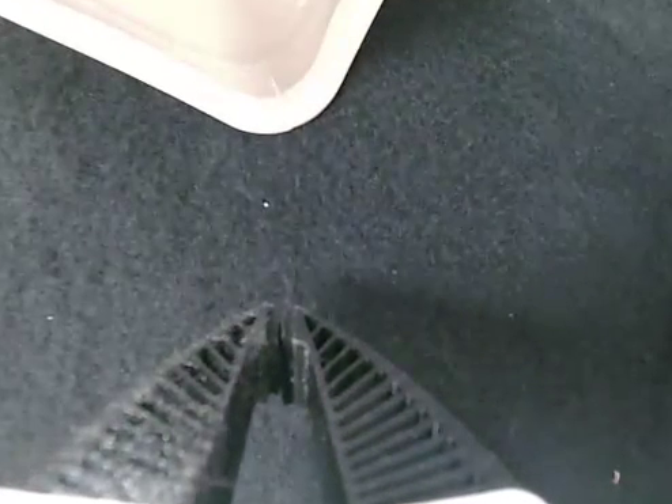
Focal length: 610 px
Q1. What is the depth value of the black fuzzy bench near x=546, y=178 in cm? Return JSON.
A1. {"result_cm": 15.2}

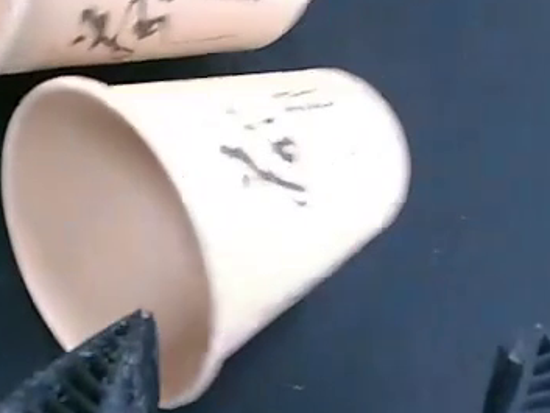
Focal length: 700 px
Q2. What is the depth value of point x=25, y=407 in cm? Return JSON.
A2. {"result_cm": 10.2}

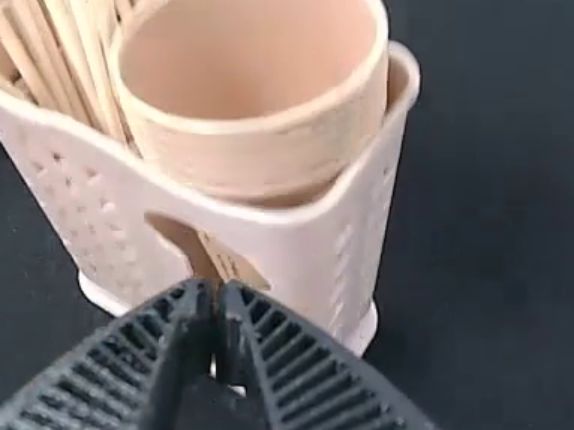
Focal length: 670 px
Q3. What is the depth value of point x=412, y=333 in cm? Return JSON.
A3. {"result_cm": 32.1}

